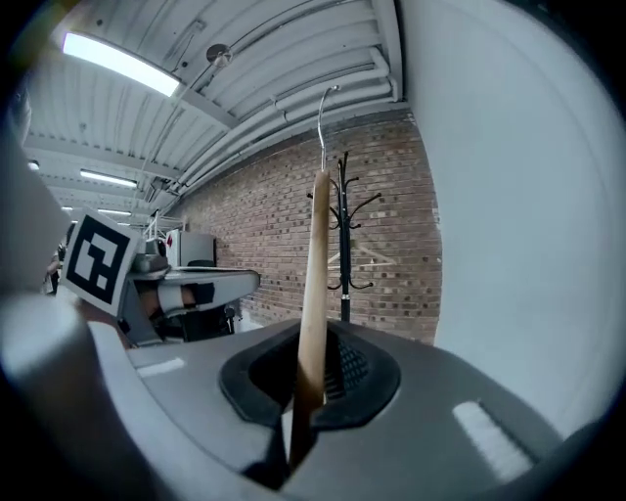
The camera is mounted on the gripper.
Input: Which one is deeper in the image, the spot at (224, 263) or the spot at (424, 327)?
Output: The spot at (224, 263)
Input: Need depth of the spot at (279, 186) from the camera. (Unit: meters)
Output: 1.442 meters
Input: How far does the spot at (338, 279) lie from the point of view of this shot? (Unit: meters)
Output: 1.173 meters
Input: Pick the nearer of the spot at (380, 199) and the spot at (202, 144).
Output: The spot at (380, 199)
Input: What distance separates the spot at (338, 217) from the camera? (Unit: meters)
Output: 0.750 meters
